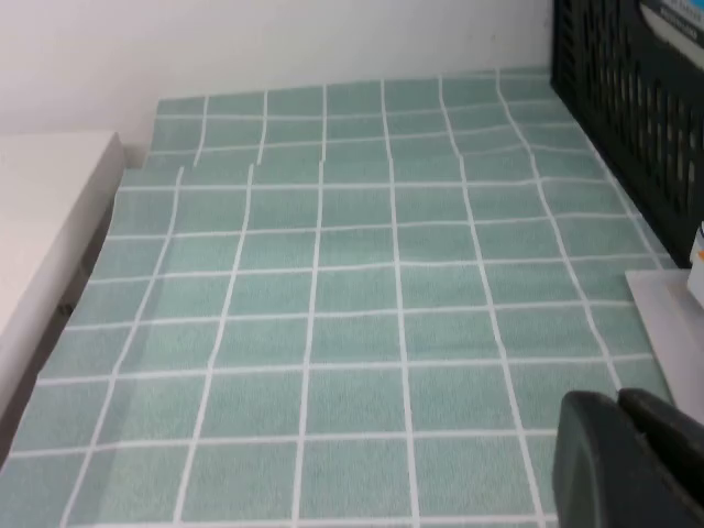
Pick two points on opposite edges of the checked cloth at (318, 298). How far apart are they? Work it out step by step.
Real size ≈ 30.7 cm
Endpoints: (81, 298), (630, 298)
Apparent size = 630 − 81 = 549 px
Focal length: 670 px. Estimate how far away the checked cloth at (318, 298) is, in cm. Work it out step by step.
Distance = focal length × real size ÷ apparent size = 670 × 30.7 ÷ 549 = 37.5 cm
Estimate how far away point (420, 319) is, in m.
0.359
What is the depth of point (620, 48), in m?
0.412
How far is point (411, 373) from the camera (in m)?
0.330
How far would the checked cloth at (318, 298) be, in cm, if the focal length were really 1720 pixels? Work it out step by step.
Distance = focal length × real size ÷ apparent size = 1720 × 30.7 ÷ 549 = 96.2 cm
